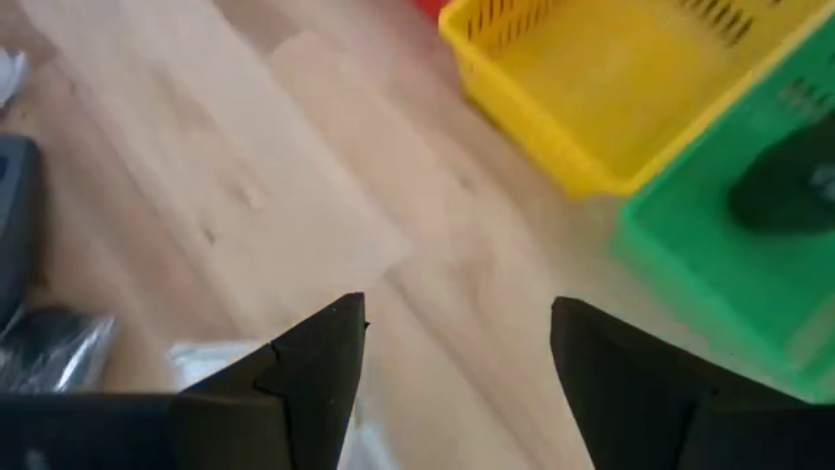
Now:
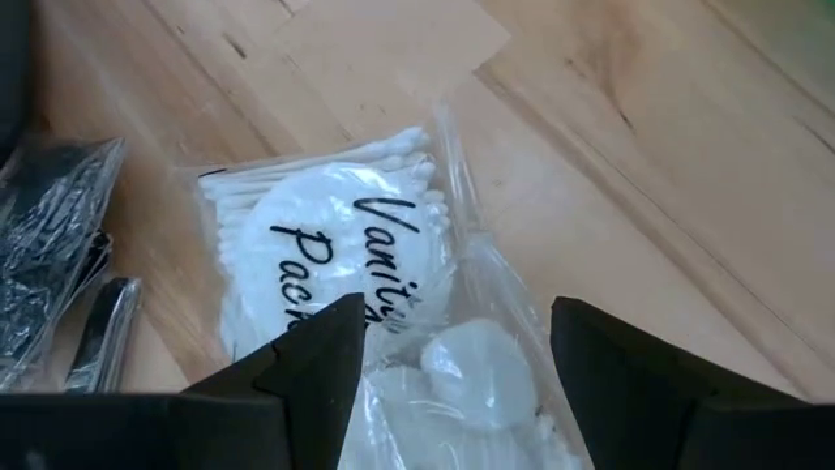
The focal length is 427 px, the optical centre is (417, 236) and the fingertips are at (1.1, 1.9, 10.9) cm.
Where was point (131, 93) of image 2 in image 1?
[122, 266]
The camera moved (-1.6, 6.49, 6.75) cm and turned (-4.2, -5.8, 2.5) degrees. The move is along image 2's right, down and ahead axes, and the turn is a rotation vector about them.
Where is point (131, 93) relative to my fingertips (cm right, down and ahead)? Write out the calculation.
Same point in image 1: (122, 266)
Lens distortion: small
Corrected for the turn = (122, 266) rotated by (4.2, 5.8, -2.5) degrees = (184, 245)
Shift in y = 245 - 93 = 152 px
Pixels from centre = 245 - 236 = 9 px
Depth = (focal length · move down - pixels from centre · move ahead) / shift = (427 · 6.49 - 9 · 6.75) / 152 = (2771.23 - 60.75) / 152 = 2710.48 / 152 = 17.8 cm
Right of the camera ≈ -12.1 cm
Down from the camera ≈ -6.1 cm
Offset = (right, down, depth) - fingertips = (-12.1, -6.1, 17.8) - (1.1, 1.9, 10.9) = (-13.2, -8.0, 6.9) cm
Is that point where the fingertips would close? no
